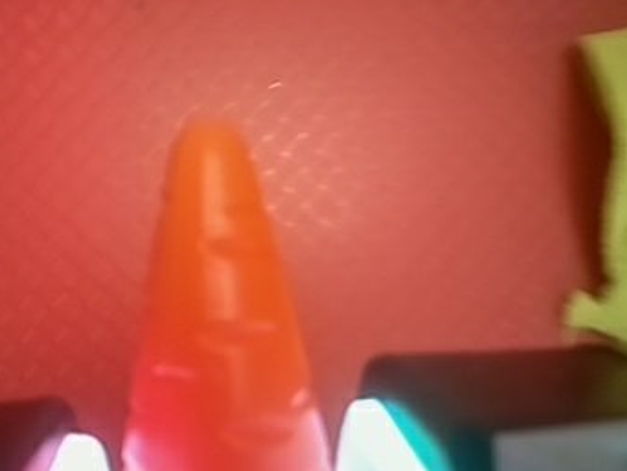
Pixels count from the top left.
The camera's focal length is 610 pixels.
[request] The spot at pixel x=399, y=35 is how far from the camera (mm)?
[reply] 209 millimeters
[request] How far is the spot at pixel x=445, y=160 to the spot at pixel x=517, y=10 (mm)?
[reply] 59 millimeters
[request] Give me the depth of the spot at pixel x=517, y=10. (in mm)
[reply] 216 millimeters
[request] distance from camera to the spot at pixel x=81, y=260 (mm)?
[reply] 190 millimeters
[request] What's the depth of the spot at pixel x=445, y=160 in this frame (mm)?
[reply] 211 millimeters
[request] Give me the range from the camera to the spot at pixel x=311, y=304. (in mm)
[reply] 203 millimeters
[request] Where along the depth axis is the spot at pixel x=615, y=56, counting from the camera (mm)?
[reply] 205 millimeters
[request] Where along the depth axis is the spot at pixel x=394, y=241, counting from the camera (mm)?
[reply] 208 millimeters
